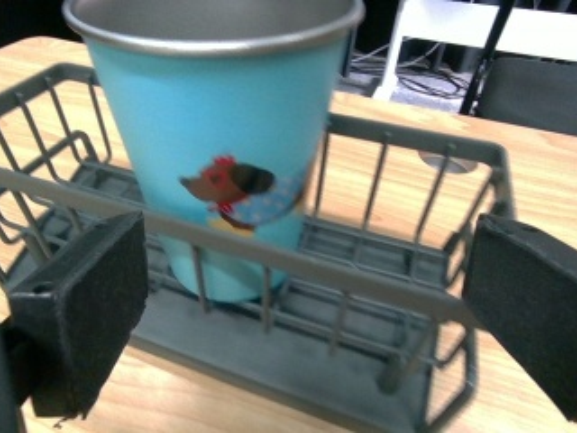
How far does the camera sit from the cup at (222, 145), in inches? 4 inches
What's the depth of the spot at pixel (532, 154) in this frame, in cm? 36 centimetres
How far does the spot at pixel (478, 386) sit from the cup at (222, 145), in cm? 18 centimetres
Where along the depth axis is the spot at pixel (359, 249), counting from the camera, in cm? 21 centimetres
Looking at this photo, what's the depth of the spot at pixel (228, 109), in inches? 4 inches
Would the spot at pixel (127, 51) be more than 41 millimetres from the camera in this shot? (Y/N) Y
